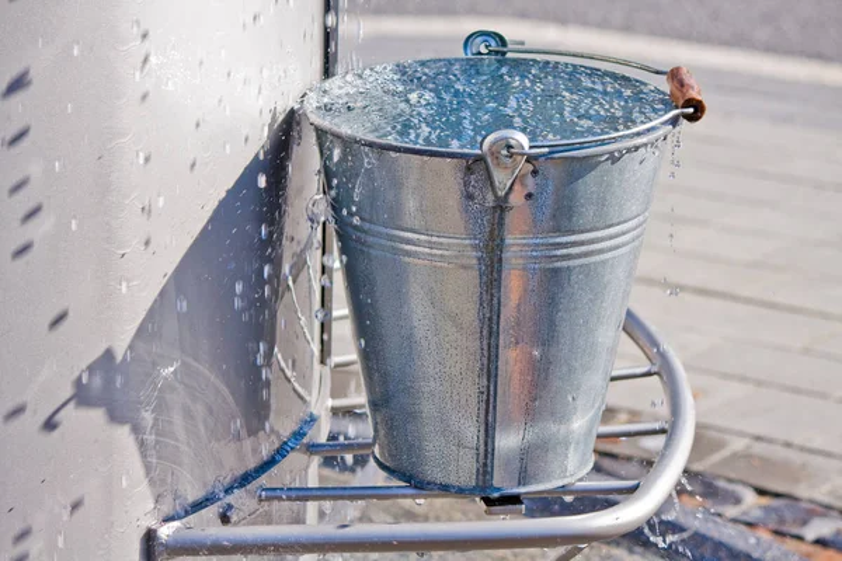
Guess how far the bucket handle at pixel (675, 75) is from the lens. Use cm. 160.0 centimeters
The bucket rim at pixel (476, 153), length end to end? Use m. 0.280 meters
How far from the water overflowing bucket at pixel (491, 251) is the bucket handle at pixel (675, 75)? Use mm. 218 millimeters
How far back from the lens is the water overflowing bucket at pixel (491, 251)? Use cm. 152.7 centimeters
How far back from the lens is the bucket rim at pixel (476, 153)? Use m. 1.487 meters
